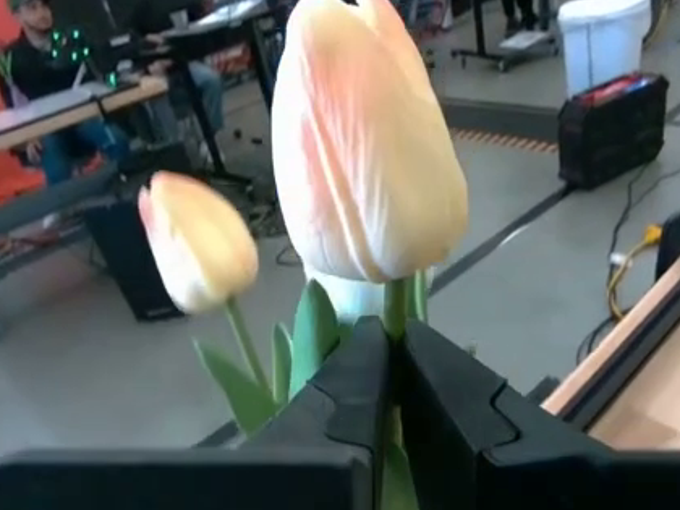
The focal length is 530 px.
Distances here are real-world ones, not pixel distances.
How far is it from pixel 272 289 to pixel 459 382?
2.19m

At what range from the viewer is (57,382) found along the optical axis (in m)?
1.98

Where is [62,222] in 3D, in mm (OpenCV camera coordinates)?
(-1318, -154, 2484)

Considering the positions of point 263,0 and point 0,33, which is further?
point 0,33

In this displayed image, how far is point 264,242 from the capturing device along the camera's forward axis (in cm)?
259.2

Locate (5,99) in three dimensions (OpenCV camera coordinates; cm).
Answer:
(-163.3, -76.0, 254.0)

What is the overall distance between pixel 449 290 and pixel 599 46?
1.75 meters

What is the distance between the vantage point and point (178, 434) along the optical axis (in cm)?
163.2

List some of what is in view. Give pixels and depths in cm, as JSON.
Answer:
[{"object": "cream-peach tulip", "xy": [365, 136], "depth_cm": 8.7}]

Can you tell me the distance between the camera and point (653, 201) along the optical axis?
2.13m

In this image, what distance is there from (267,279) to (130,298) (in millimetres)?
568

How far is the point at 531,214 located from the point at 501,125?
1104mm

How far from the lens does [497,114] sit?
333.8cm

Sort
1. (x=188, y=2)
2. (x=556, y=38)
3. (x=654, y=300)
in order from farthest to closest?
(x=556, y=38) → (x=188, y=2) → (x=654, y=300)

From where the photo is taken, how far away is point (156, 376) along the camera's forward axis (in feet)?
6.19

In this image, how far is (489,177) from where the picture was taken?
104.47 inches

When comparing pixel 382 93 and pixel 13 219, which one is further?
pixel 13 219

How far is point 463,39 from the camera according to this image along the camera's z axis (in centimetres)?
482.2
